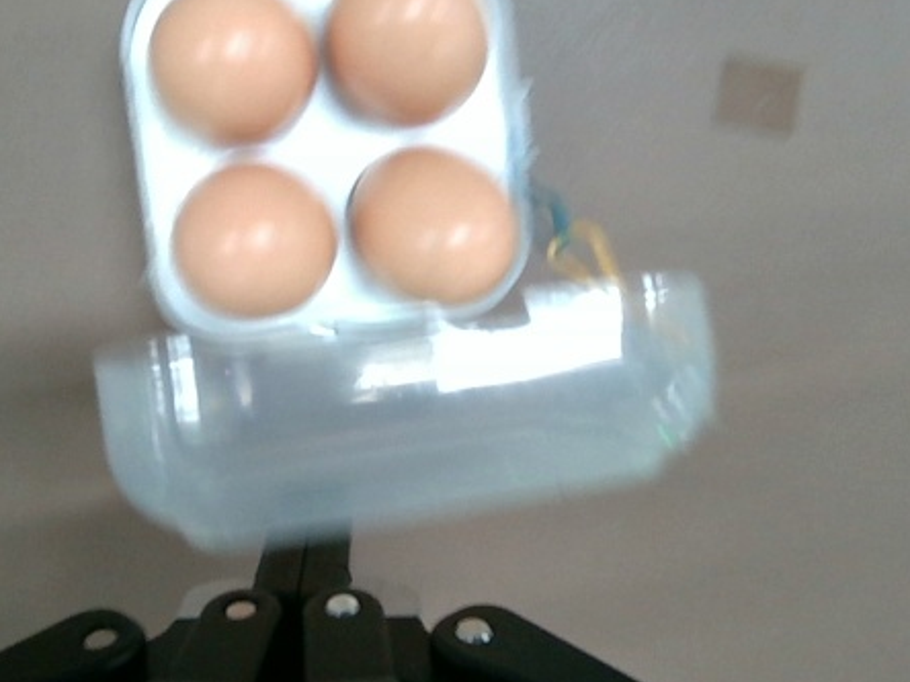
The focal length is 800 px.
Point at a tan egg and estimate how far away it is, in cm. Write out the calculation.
Location: (230, 54)
Edges: (171, 2), (290, 121)
Size in pixels = √((290 - 171)² + (121 - 2)²) = 168 px
True size ≈ 3.9 cm
Distance = focal length · true size / size in pixels = 800 · 3.9 / 168 = 18.6 cm
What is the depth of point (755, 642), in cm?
27.2
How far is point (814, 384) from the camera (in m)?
0.268
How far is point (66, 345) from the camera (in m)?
0.233
